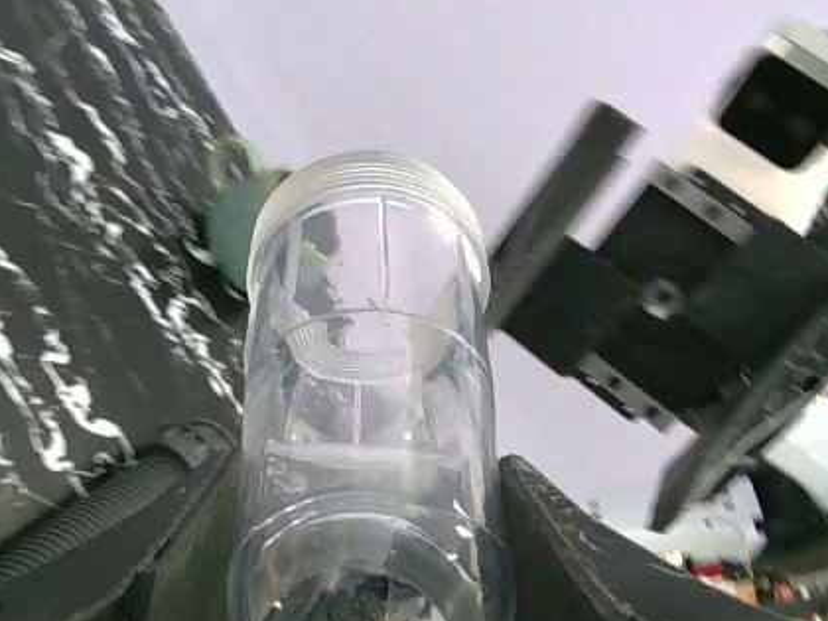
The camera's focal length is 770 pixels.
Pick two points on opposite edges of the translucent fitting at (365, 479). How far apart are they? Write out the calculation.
Actual size ≈ 4.2 cm
Opposite edges: (243, 474), (495, 485)
Size in the image = sqrt((495 - 243)^2 + (485 - 474)^2) = 252 px
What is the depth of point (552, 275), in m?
0.324
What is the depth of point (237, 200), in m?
0.657
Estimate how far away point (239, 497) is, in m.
0.126
